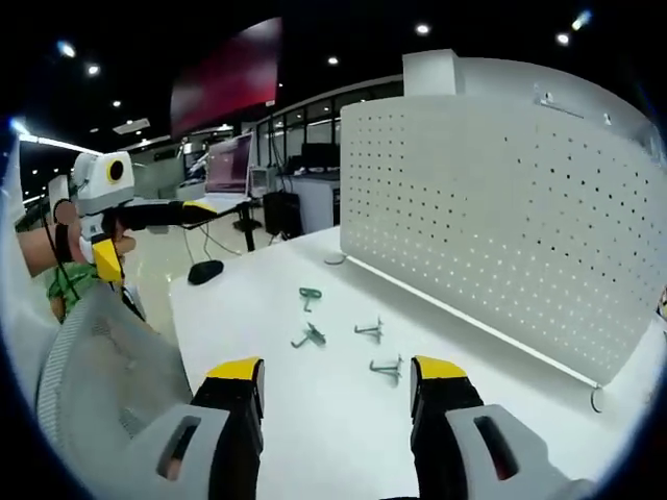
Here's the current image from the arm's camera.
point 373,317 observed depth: 36.1 cm
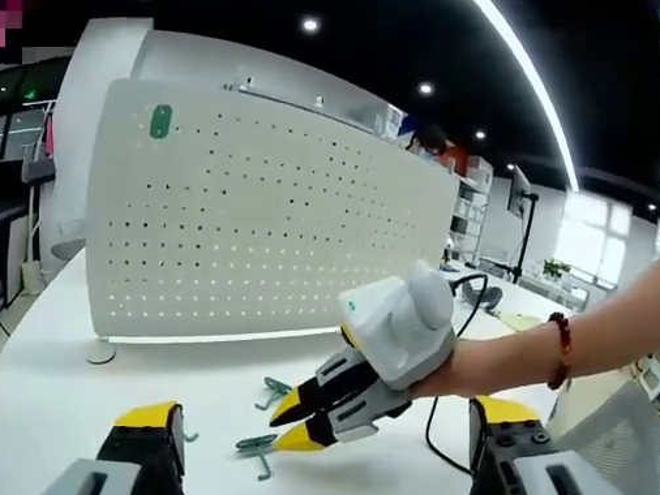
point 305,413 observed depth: 21.9 cm
